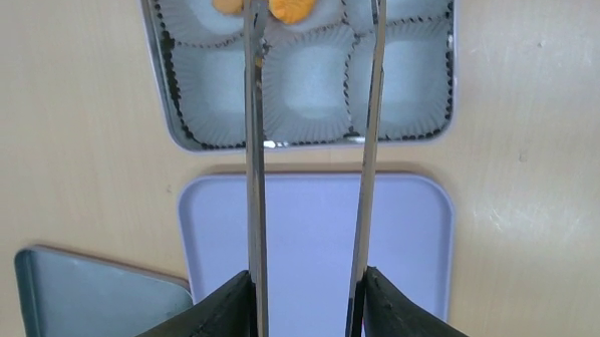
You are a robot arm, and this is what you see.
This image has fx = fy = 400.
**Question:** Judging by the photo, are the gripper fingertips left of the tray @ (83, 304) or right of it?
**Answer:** right

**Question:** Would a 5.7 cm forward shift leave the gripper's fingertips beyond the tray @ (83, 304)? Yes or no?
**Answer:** no

